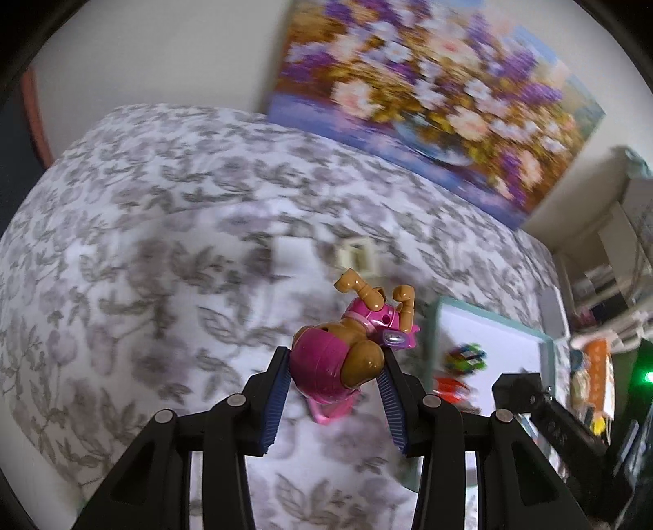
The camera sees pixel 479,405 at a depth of 26.0 cm.
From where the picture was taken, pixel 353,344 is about 10.4 cm away.
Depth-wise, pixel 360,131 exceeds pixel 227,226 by 10.4 cm.
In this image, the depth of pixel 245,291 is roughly 25.6 cm.
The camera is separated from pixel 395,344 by 11.7 cm.
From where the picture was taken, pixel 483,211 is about 44.4 cm away.
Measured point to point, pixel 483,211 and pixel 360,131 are 30.2 cm apart.
